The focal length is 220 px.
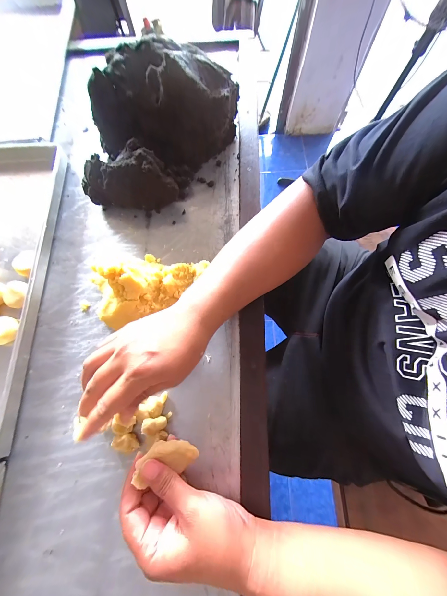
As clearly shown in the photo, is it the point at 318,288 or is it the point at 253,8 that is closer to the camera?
the point at 318,288

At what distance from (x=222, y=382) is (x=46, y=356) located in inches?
10.15

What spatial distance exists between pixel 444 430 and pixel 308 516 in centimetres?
96.8

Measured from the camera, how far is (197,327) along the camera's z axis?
0.243 meters

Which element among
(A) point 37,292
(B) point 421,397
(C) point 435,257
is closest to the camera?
(C) point 435,257

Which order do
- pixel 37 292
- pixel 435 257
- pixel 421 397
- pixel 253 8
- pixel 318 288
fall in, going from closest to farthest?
pixel 435 257, pixel 421 397, pixel 37 292, pixel 318 288, pixel 253 8

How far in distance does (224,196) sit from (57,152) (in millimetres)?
315

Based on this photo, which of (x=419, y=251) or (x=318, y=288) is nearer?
(x=419, y=251)

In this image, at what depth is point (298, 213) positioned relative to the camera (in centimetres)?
28.1

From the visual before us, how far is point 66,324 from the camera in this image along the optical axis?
33.4 cm

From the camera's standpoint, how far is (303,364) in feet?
1.309

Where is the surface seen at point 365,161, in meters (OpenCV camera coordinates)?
(0.150, -0.144, 0.233)

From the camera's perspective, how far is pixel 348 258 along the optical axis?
0.442 m

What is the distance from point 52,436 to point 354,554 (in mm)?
371

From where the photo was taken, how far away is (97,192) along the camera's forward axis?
1.183 ft

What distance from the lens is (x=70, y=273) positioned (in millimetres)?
357

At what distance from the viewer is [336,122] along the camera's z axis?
1.363 meters

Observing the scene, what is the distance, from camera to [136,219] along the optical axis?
389mm

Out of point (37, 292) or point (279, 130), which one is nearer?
point (37, 292)

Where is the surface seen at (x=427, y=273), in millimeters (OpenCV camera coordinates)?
(197, -23, 214)

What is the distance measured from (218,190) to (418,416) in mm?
417

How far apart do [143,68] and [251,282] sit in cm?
36.7

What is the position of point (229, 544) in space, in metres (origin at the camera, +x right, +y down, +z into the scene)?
(0.005, 0.218, 0.195)
